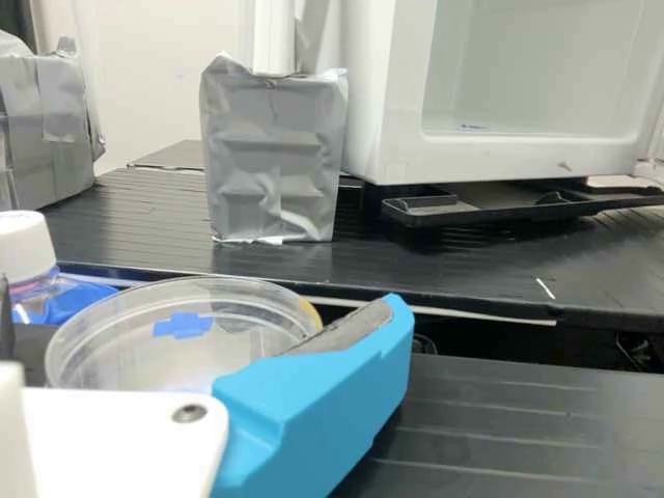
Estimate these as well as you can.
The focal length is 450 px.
sensor-to-pixel (x=581, y=224) distance	400 mm
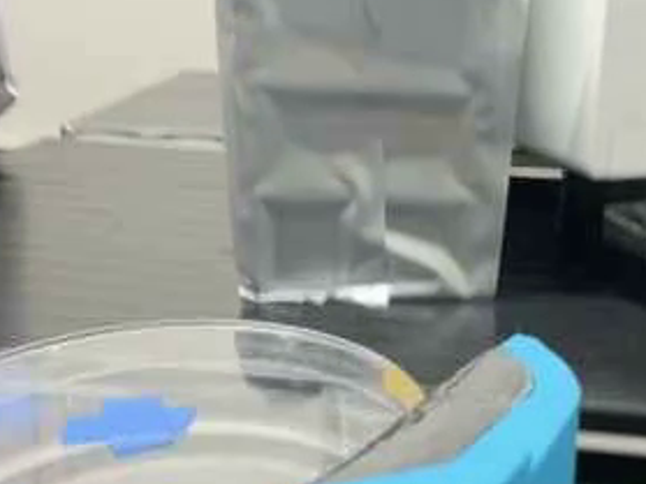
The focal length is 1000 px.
sensor-to-pixel (x=332, y=119) distance	320 mm
